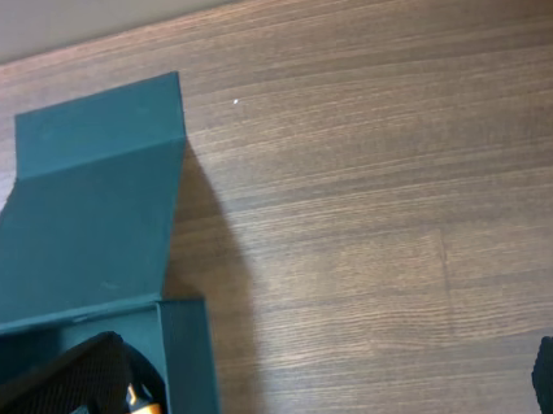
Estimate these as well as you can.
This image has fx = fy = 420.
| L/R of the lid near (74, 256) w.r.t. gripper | Left. |
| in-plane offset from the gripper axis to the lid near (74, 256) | Left by 9.2 inches, then down by 5.1 inches. |
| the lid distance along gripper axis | 9.7 inches. |
